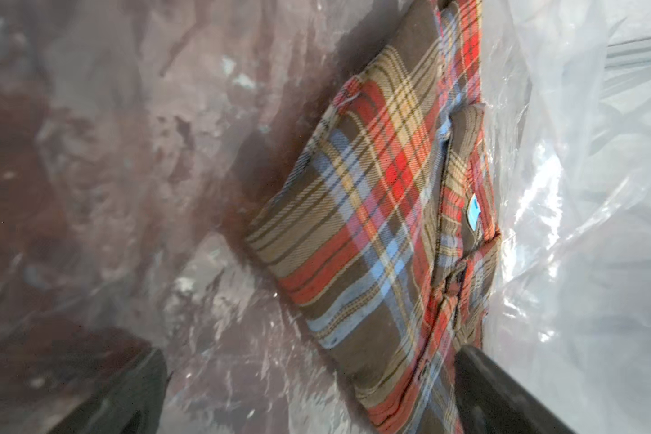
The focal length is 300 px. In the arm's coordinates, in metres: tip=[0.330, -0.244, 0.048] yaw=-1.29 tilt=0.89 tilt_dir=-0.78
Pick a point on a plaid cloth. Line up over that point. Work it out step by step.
Plaid cloth: at (366, 241)
Spot straight below the gripper: (241, 320)
Error right in the picture: about 0.053 m
Error up in the picture: about 0.024 m
Picture right, in the arm's axes = (cos(yaw), sin(yaw)) = (cos(-1.29), sin(-1.29)) = (0.277, -0.961)
Picture up, in the arm's axes = (-sin(yaw), cos(yaw)) = (0.961, 0.277)
Move = error right * picture right + error up * picture up = 0.053 * (0.277, -0.961) + 0.024 * (0.961, 0.277) = (0.038, -0.044) m
New position = tip + move = (0.330, -0.244) + (0.038, -0.044) = (0.368, -0.288) m
Length of the move = sqrt(0.038^2 + (-0.044)^2) = 0.058 m
Lined up already (within 0.02 m)? 0.058 >= 0.02, so no
